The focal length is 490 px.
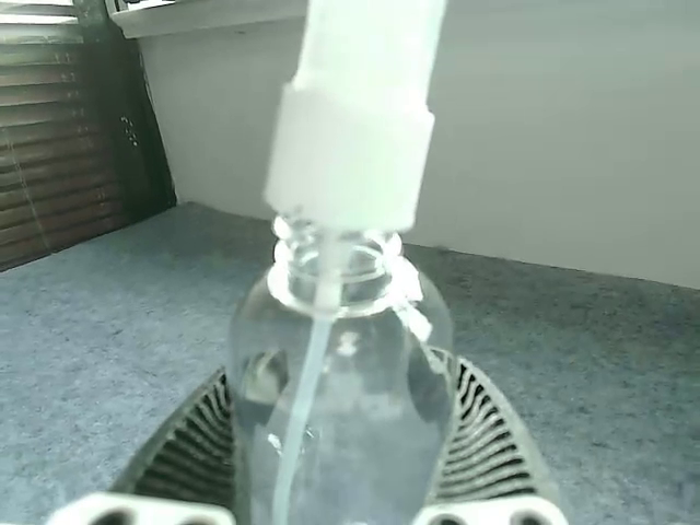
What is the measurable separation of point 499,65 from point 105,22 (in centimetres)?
54.5

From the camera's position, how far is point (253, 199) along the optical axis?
701mm

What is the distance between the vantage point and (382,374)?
90 millimetres

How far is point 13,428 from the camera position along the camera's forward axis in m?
0.331

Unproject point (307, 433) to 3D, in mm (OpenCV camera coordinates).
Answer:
(-10, 31, 91)

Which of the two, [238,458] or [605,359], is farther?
[605,359]

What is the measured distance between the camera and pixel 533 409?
0.309 metres

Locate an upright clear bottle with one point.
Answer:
(338,393)

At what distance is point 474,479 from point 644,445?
242 mm

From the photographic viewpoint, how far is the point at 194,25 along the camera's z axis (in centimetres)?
62.1

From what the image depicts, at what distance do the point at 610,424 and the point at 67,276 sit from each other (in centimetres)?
54.4

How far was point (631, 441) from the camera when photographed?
0.922 feet

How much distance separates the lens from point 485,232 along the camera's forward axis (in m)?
0.524

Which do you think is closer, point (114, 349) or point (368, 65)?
point (368, 65)

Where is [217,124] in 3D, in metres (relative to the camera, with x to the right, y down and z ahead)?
(-0.202, -0.191, 0.682)

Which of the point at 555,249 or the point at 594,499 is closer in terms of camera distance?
the point at 594,499

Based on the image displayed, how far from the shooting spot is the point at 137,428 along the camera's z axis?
1.054 feet

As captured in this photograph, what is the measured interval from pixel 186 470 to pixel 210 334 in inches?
13.59
